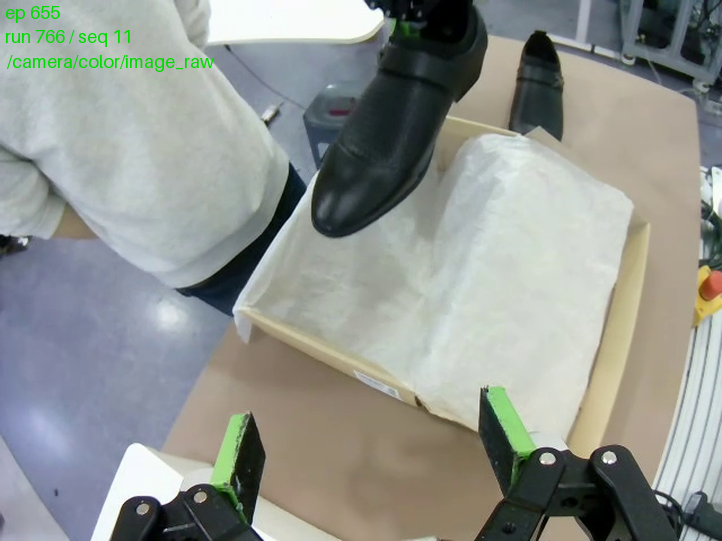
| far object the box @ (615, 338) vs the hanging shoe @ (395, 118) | The box |
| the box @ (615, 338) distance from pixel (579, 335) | 5.7 cm |
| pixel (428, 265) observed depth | 53.9 cm |
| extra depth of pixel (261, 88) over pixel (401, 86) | 192.2 cm |
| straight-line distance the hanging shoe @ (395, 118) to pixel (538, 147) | 24.1 cm |
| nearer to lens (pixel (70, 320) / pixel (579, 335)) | Pixel (579, 335) |
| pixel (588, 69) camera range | 64.7 cm |
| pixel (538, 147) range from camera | 44.8 cm |
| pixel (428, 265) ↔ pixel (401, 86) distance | 28.1 cm |
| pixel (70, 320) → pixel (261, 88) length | 177.0 cm |
